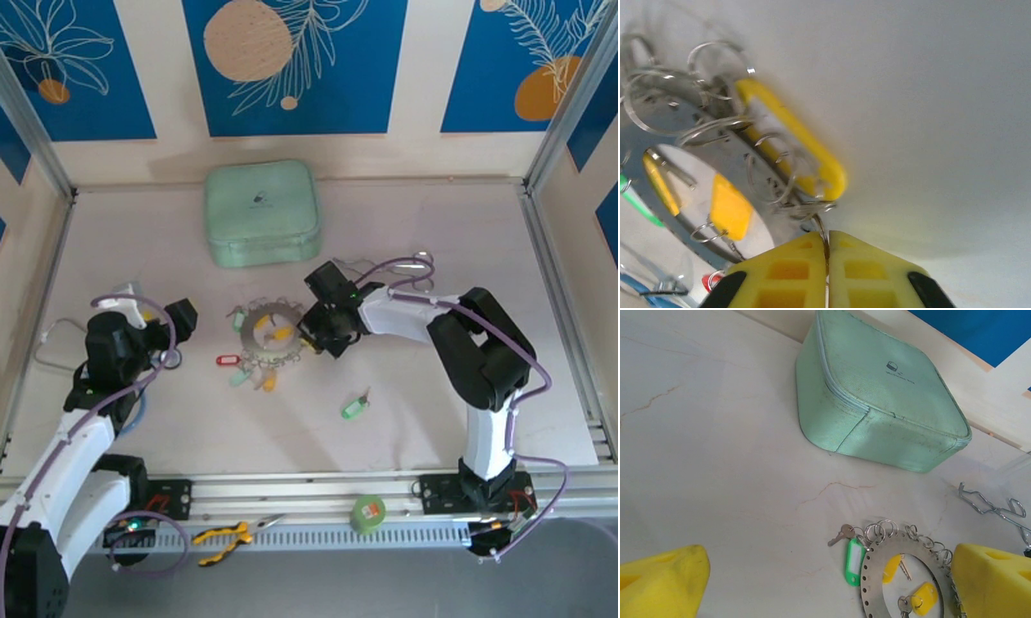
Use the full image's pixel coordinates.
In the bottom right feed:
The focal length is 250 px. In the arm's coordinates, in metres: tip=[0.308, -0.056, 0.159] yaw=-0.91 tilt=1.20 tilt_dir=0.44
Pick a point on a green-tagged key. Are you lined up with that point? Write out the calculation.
Green-tagged key: pixel (854, 560)
Where the gripper would land if it went straight down: (738, 616)
Error right in the picture ≈ 0.107 m
Error up in the picture ≈ 0.058 m
Picture right, in the arm's axes = (cos(yaw), sin(yaw)) = (cos(-0.91), sin(-0.91)) = (0.614, -0.790)
Picture up, in the arm's axes = (-sin(yaw), cos(yaw)) = (0.790, 0.614)
Move = error right × picture right + error up × picture up = 0.107 × (0.614, -0.790) + 0.058 × (0.790, 0.614) = (0.112, -0.049) m
Goal = tip + move = (0.308, -0.056) + (0.112, -0.049) = (0.420, -0.105) m
Length of the move = √(0.112² + (-0.049)²) = 0.122 m
Lined up (within 0.02 m)? 0.122 ≥ 0.02, so no
